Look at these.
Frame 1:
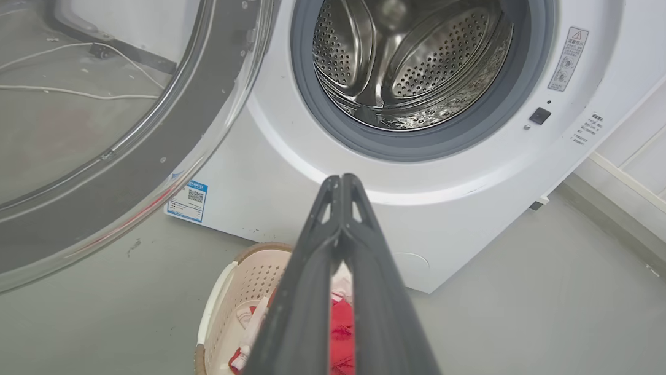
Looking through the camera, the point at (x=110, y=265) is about 555mm away.
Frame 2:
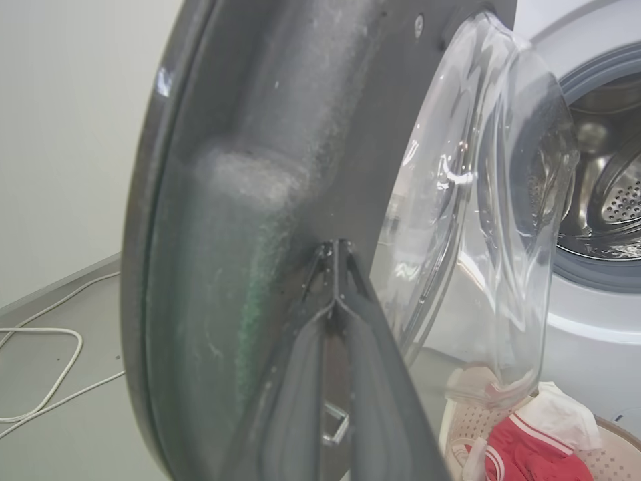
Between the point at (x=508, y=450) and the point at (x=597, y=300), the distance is 276mm.
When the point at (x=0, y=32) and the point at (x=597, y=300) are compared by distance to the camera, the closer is the point at (x=597, y=300).
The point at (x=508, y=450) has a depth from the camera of 500mm.
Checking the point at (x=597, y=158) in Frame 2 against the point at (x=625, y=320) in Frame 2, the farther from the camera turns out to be the point at (x=597, y=158) in Frame 2.
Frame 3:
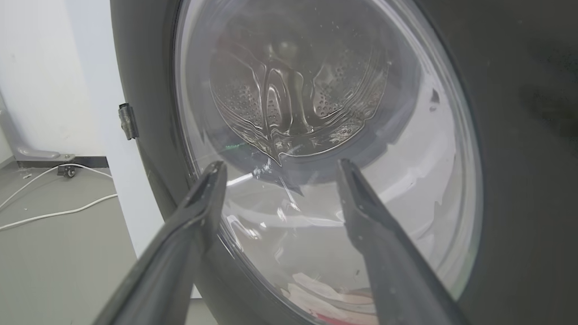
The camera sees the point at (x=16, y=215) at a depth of 859mm.
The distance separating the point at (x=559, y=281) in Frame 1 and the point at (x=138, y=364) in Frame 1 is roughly 1179mm.
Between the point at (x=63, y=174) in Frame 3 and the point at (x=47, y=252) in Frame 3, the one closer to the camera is the point at (x=47, y=252) in Frame 3.
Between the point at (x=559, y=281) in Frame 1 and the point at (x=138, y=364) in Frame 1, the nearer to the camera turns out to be the point at (x=138, y=364) in Frame 1.
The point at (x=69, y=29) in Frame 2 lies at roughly 661mm from the camera.
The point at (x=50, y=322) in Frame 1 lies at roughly 469mm from the camera.
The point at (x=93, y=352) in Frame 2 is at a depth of 774mm.
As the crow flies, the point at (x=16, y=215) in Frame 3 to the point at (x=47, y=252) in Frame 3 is 252mm.
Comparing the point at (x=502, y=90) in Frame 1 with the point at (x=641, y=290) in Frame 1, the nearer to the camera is the point at (x=502, y=90) in Frame 1.
